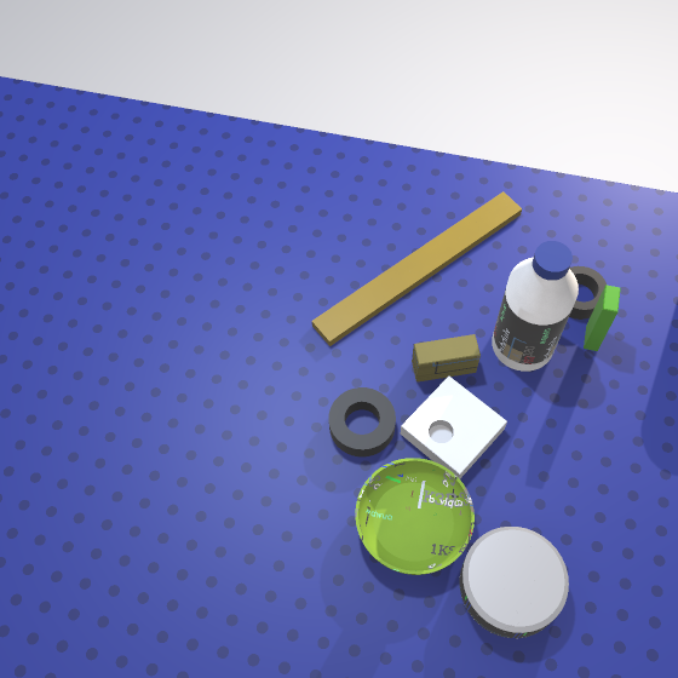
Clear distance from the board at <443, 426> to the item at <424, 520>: 0.2 inches
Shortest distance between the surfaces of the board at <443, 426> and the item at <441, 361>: 0.3 inches
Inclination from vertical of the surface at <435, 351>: 90 degrees
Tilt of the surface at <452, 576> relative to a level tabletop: 0 degrees
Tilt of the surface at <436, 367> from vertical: 1 degree
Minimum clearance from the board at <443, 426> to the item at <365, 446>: 0.2 inches
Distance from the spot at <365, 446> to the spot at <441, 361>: 4.1 inches
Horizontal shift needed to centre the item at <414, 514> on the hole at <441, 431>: 3.2 inches
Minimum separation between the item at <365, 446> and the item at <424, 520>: 0.8 inches
